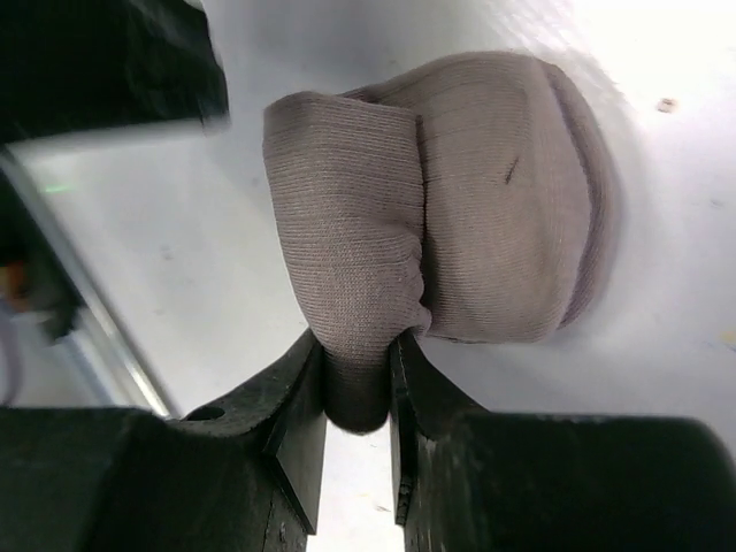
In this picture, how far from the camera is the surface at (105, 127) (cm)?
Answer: Close to 8.5 cm.
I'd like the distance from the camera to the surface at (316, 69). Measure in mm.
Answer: Its depth is about 151 mm.
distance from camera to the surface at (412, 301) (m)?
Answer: Around 0.123 m.
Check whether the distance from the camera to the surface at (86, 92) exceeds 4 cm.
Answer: yes
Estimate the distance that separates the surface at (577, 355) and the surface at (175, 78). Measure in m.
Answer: Best guess: 0.121 m.
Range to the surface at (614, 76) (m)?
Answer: Looks like 0.105 m.
